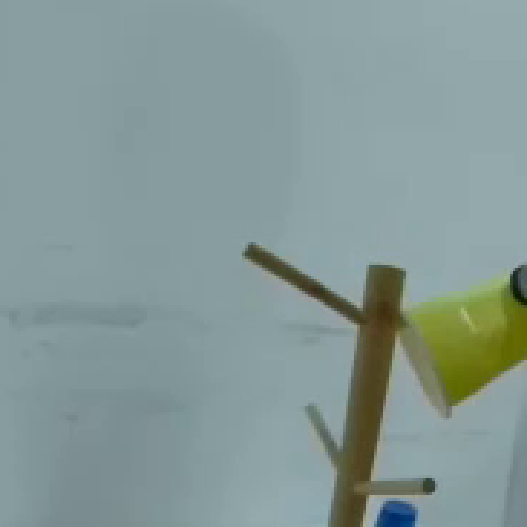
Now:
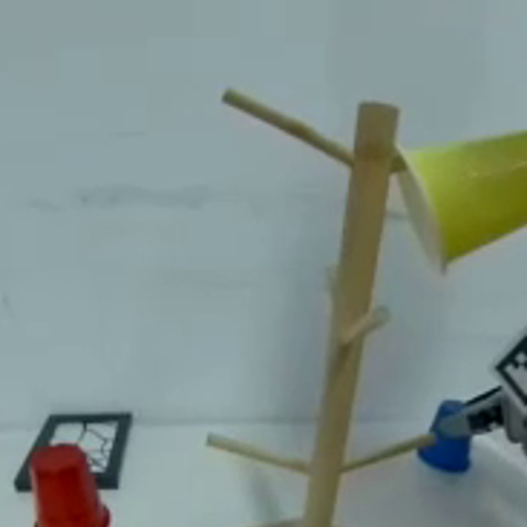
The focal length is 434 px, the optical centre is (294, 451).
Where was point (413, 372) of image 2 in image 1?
hidden
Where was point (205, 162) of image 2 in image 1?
[143, 282]
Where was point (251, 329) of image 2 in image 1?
[191, 451]
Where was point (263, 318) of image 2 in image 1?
[203, 438]
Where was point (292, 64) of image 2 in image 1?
[229, 185]
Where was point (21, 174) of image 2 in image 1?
out of view
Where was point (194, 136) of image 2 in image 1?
[132, 255]
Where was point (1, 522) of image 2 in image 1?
out of view
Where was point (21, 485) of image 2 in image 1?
out of view
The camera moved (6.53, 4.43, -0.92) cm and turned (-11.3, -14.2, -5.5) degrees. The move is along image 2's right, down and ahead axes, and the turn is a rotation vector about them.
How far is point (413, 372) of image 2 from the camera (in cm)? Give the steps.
Same point in image 1: hidden, so can't triangulate
Estimated depth ≈ 62.3 cm
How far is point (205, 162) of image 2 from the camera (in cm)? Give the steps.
Same point in image 1: (143, 282)
Lens distortion: too large to triangulate
Estimated depth ≈ 43.0 cm
